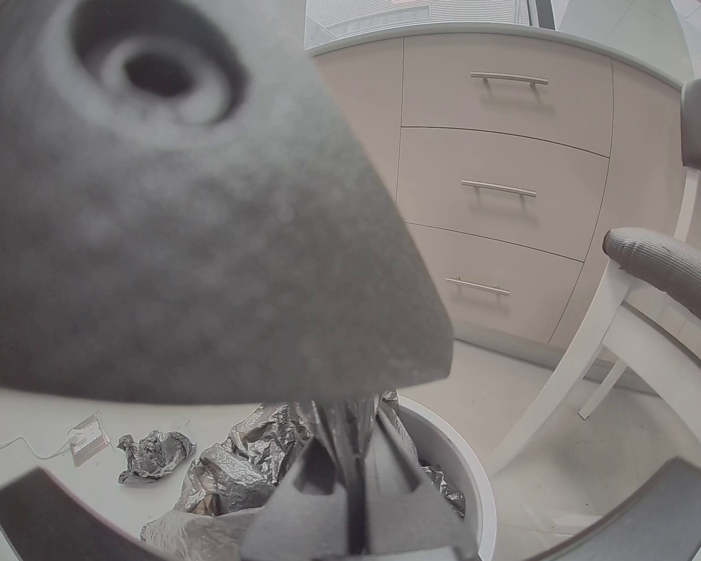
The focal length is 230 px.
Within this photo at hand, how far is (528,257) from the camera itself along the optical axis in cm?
43.1

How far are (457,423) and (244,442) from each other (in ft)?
1.444

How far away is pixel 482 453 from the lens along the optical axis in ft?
1.152

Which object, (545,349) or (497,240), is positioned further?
(545,349)

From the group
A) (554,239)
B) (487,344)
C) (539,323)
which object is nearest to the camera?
(554,239)

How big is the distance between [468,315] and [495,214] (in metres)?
0.263

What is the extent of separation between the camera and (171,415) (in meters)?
0.390

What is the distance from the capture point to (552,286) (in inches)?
16.57

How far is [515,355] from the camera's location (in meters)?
0.579

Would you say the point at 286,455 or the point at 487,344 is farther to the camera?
the point at 487,344

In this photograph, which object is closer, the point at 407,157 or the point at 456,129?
the point at 456,129

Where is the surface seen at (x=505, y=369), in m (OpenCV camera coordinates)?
(0.432, 0.247, 0.544)

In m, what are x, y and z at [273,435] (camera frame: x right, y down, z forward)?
(-0.072, 0.143, 0.183)

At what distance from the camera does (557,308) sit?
42.8cm

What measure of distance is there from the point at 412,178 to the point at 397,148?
0.256 feet

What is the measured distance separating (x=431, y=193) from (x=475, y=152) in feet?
0.429

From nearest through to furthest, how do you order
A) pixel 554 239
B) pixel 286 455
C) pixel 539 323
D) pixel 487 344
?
pixel 286 455
pixel 554 239
pixel 539 323
pixel 487 344

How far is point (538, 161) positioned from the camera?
34.8cm

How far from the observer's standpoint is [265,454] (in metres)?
0.169

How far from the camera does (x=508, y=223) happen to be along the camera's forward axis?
0.430m

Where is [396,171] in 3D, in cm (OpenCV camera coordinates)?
(10.7, -25.6, 51.1)

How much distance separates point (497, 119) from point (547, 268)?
33.2 centimetres

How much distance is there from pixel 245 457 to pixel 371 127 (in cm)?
63.6
